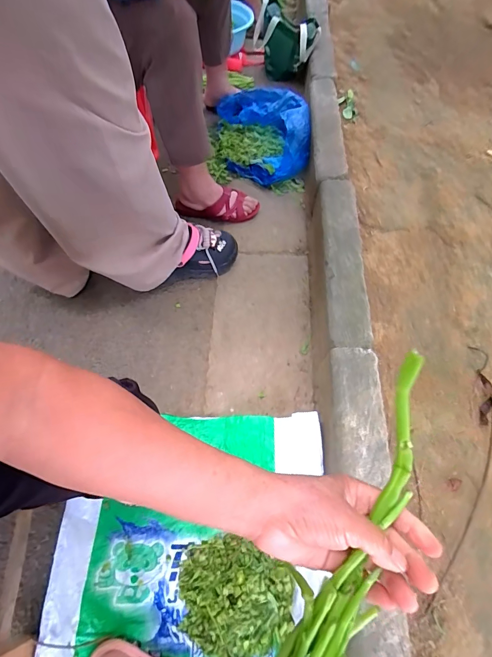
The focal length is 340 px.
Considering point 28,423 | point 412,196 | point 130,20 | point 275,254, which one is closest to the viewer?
point 28,423

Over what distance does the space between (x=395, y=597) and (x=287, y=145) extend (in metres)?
1.115

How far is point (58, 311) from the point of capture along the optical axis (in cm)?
86.2

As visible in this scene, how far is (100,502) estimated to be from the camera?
0.640 meters

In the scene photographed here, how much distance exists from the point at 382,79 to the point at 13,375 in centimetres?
172.4

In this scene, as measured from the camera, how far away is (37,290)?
2.866 ft

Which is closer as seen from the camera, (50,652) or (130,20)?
(50,652)

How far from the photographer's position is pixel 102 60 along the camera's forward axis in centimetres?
48.2

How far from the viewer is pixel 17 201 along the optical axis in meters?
0.584

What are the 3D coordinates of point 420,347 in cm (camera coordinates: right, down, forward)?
(42.2, 4.7, 83.9)

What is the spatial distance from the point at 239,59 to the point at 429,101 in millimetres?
773

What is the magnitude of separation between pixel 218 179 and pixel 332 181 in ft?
1.271

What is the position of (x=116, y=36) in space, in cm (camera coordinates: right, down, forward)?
(-17.4, -39.3, 46.5)

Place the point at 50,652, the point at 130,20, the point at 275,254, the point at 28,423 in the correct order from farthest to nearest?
the point at 275,254 → the point at 130,20 → the point at 50,652 → the point at 28,423

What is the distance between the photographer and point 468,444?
718mm

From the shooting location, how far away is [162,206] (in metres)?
0.704

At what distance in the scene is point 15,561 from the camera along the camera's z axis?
1.713 feet

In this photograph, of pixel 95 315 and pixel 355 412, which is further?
pixel 95 315

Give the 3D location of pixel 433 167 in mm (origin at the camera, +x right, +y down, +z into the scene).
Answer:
(602, -518, 1127)

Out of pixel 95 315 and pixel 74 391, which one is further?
pixel 95 315

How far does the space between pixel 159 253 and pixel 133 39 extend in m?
0.399

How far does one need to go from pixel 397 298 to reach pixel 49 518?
3.056 feet

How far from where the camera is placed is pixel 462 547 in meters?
0.628
